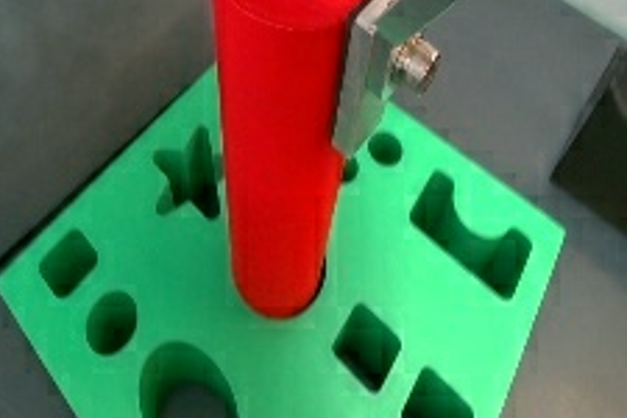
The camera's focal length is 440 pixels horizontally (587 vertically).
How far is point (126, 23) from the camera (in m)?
0.330
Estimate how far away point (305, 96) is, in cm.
12.5
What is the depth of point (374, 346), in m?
0.241
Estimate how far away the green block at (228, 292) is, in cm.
22.7
